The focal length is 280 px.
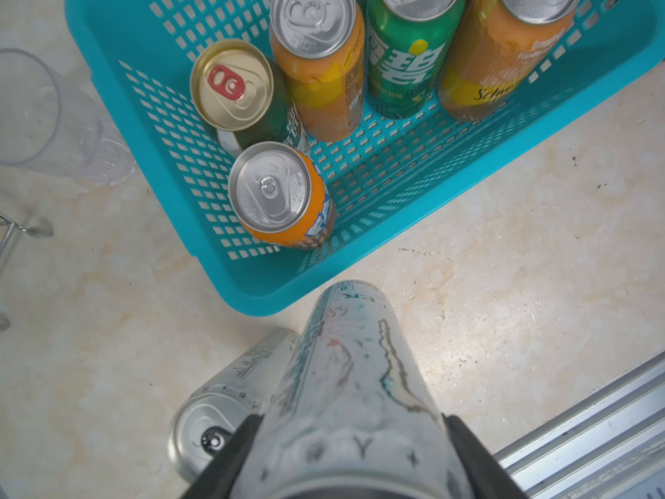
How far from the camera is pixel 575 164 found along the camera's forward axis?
0.27 metres

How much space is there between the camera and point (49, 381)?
314 mm

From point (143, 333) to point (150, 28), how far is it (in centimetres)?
26.7

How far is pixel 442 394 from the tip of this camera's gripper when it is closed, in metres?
0.23

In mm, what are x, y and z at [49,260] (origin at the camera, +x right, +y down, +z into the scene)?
(-308, 11, 315)

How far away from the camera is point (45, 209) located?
1.038 ft

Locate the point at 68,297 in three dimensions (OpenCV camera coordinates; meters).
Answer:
(-0.287, 0.050, 0.313)

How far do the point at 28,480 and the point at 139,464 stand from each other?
13.0 centimetres

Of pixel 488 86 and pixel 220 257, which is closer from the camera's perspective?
pixel 220 257

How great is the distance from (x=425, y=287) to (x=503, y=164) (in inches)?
5.35

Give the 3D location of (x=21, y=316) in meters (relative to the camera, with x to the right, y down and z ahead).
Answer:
(-0.341, 0.069, 0.317)

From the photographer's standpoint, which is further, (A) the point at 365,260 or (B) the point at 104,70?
(A) the point at 365,260

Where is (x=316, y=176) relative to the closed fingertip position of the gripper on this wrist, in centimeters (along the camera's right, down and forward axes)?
(-1.3, -9.8, 9.2)

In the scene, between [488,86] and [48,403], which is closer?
[488,86]

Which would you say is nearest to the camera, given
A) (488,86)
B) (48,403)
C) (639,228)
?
(488,86)

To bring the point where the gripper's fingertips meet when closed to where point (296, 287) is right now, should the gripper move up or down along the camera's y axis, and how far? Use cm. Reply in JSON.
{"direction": "up", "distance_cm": 3.0}

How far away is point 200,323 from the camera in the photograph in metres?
0.30

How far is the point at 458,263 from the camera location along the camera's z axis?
11.04 inches

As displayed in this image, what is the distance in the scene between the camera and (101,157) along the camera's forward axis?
0.875ft

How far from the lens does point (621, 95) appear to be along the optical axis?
270mm

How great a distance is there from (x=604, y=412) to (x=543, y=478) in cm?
8.9

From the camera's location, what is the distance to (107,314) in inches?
12.19

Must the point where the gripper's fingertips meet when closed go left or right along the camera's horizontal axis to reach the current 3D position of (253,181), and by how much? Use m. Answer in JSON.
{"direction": "left", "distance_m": 0.053}

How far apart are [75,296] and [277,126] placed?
29.8cm

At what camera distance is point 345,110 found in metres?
0.23

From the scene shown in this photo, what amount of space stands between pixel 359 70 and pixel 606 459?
0.42m

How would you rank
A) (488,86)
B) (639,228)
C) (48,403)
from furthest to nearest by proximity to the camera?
(48,403), (639,228), (488,86)
